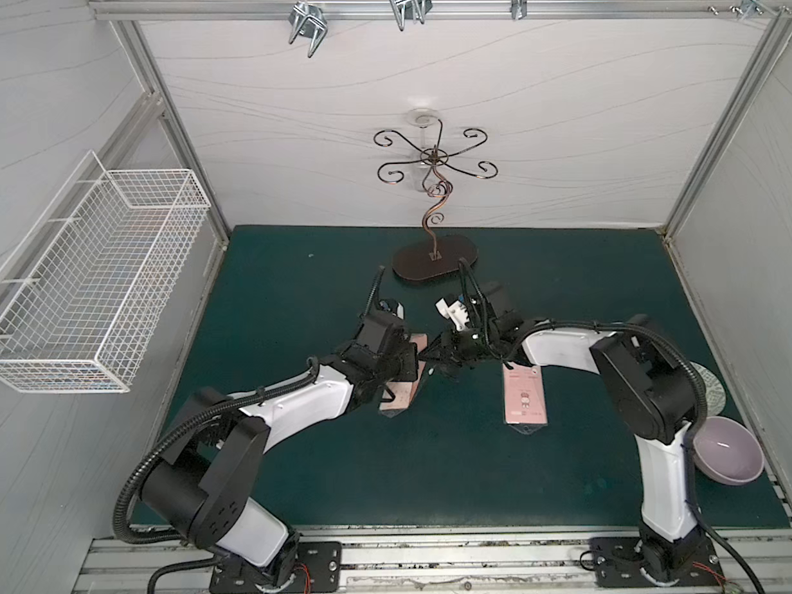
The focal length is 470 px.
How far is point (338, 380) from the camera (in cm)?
63.0
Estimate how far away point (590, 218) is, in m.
1.246
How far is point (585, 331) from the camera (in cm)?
64.3
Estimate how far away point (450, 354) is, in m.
0.848
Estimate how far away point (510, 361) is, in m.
0.765
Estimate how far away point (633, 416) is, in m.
0.556
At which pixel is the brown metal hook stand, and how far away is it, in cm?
(428, 260), 115.9 cm
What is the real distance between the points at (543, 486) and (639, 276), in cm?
57.8
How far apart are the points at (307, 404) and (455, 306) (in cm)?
43.2
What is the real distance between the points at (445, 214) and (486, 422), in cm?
45.5
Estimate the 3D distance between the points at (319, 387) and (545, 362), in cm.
33.6
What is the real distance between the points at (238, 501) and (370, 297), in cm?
33.1
